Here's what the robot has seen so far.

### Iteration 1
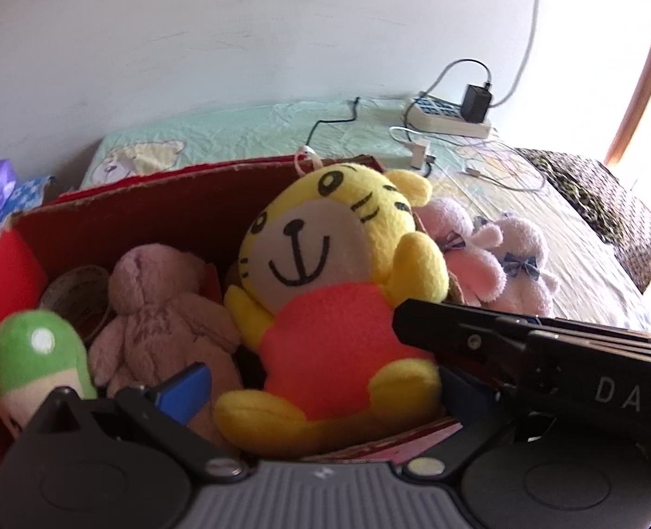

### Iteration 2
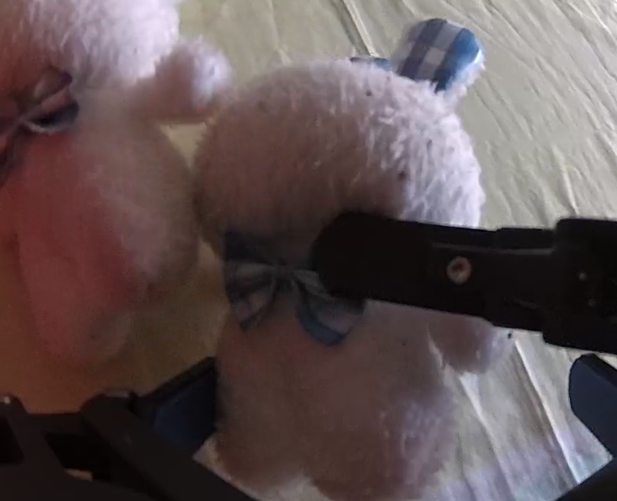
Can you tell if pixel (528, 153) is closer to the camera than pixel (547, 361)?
no
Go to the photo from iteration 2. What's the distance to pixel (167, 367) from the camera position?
I'd say 17.0 cm.
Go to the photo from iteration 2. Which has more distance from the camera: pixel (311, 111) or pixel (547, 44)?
Pixel (547, 44) is further away.
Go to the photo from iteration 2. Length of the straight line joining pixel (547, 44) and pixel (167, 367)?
Looks like 26.0 cm.
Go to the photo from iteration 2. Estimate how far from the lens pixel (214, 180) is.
Roughly 13.0 cm.
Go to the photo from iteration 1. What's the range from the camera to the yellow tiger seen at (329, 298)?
It's about 17.5 cm away.
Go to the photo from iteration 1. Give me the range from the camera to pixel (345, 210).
It's about 18.4 cm away.
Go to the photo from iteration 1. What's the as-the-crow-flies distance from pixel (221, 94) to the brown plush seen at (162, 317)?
Somewhere around 52.2 cm.
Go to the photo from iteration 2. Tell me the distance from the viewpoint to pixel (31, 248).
Depth: 14.8 cm.
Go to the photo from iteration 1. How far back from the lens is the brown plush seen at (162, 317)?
That's 18.7 cm.
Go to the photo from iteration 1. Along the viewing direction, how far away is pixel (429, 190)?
Looks like 21.0 cm.
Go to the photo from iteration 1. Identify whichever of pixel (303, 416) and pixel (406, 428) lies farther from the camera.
Pixel (303, 416) is further.
